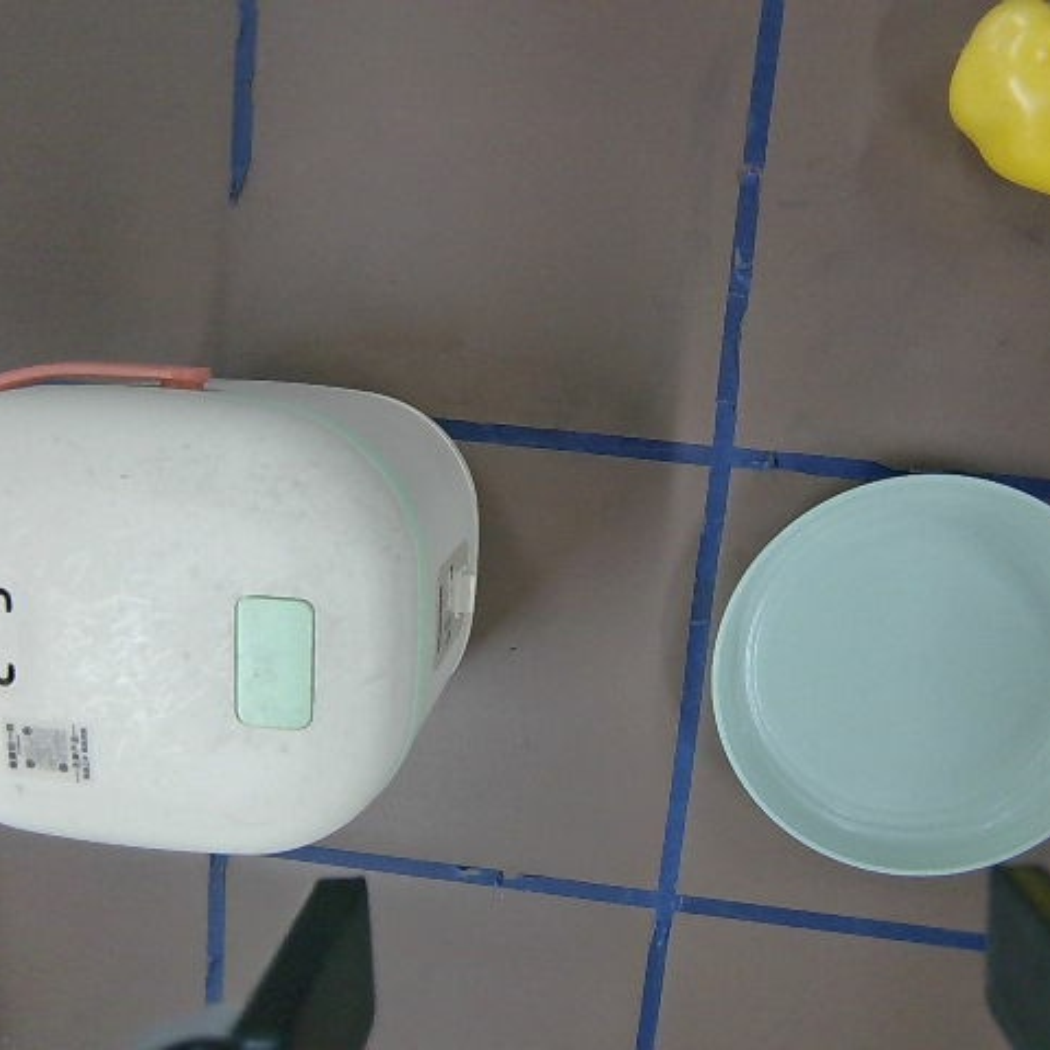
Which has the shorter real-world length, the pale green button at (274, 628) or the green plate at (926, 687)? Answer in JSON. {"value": "pale green button"}
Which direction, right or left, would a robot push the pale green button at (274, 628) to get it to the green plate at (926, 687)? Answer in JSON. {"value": "right"}
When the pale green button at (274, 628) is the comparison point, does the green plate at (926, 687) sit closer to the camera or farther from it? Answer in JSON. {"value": "farther"}
